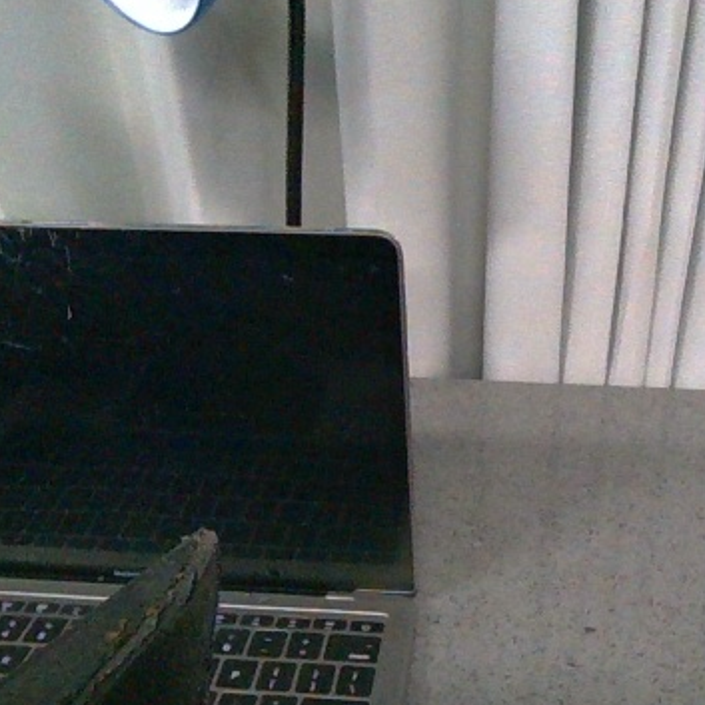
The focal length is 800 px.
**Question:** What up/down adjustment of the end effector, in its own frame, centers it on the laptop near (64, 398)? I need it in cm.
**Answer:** 11.9 cm down

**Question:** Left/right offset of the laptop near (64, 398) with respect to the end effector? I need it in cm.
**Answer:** 19.5 cm to the left

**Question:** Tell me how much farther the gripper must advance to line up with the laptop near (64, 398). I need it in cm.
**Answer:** 23.1 cm

